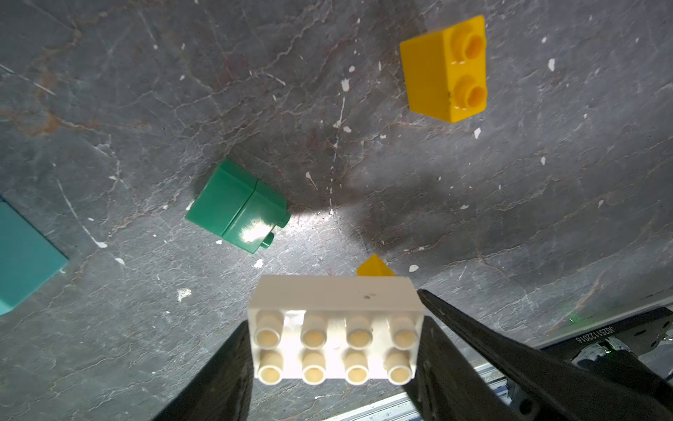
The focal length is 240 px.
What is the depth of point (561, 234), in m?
0.191
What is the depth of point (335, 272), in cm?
16.6
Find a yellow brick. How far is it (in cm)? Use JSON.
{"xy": [442, 56], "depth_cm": 8.5}
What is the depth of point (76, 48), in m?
0.093
